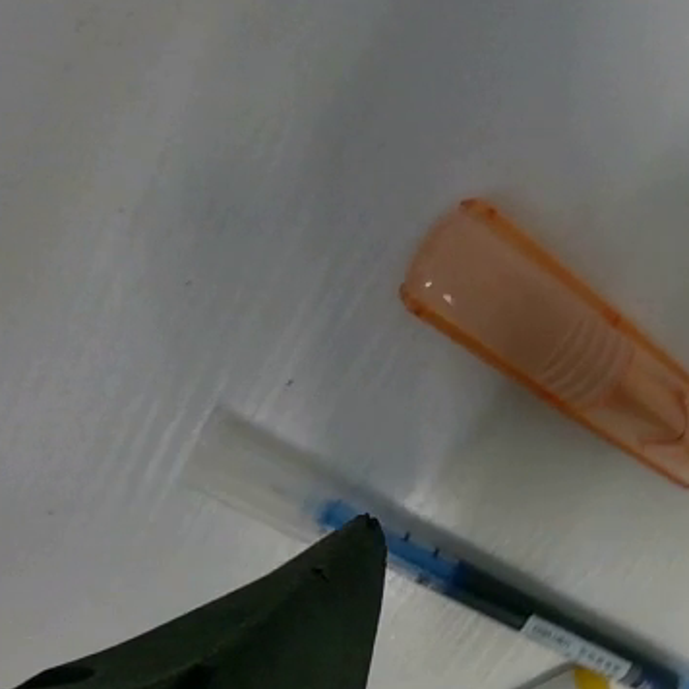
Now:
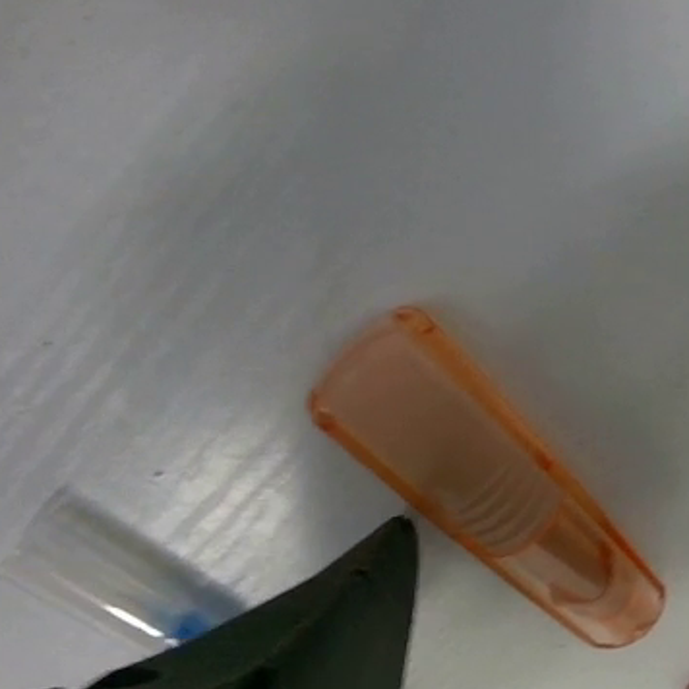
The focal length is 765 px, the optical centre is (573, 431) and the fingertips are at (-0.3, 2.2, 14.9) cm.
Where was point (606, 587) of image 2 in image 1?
[686, 428]
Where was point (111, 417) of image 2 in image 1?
[246, 337]
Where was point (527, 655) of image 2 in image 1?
[625, 503]
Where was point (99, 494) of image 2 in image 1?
[247, 406]
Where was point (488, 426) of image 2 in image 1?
[554, 290]
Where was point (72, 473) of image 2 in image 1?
[223, 391]
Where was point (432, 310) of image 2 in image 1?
[494, 197]
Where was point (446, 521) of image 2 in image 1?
[531, 382]
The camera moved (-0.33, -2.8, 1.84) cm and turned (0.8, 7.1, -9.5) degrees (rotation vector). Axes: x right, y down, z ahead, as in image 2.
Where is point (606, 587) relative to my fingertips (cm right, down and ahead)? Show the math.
Same point in image 1: (686, 428)
Lens distortion: small
Without the rotation = (686, 428) rotated by (-0.8, -7.1, 9.5) degrees = (589, 449)
Parallax in y = 449 - 587 = -138 px
Pixels from centre = 449 - 431 = 18 px
Depth = (focal length * move down - pixels from centre * move ahead) / parallax = (765 * (-2.8) - 18 * 1.84) / (-138) = (-2142 - 33.12) / (-138) = -2175.12 / (-138) = 15.8 cm
Right of the camera = (x - centre x) * depth / focal length = (606 - 573) * 15.8 / 765 = 0.7 cm
Down from the camera = (y - centre y) * depth / focal length = (587 - 431) * 15.8 / 765 = 3.2 cm
From the fingertips = (right, down, depth) - fingertips = (0.7, 3.2, 15.8) - (-0.3, 2.2, 14.9) = (1.0, 1.0, 0.9) cm
Between the fingers? maybe
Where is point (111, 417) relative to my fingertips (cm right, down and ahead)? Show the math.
Same point in image 1: (246, 337)
Lens distortion: small
Without the rotation = (246, 337) rotated by (-0.8, -7.1, 9.5) degrees = (149, 278)
Parallax in y = 278 - 417 = -139 px
Pixels from centre = 278 - 431 = -153 px
Depth = (focal length * move down - pixels from centre * move ahead) / parallax = (765 * (-2.8) - (-153) * 1.84) / (-139) = (-2142 - (-281.52)) / (-139) = -1860.48 / (-139) = 13.4 cm
Right of the camera = (x - centre x) * depth / focal length = (111 - 573) * 13.4 / 765 = -8.1 cm
Down from the camera = (y - centre y) * depth / focal length = (417 - 431) * 13.4 / 765 = -0.2 cm
From the fingertips = (right, down, depth) - fingertips = (-8.1, -0.2, 13.4) - (-0.3, 2.2, 14.9) = (-7.8, -2.4, -1.5) cm
Between the fingers? no
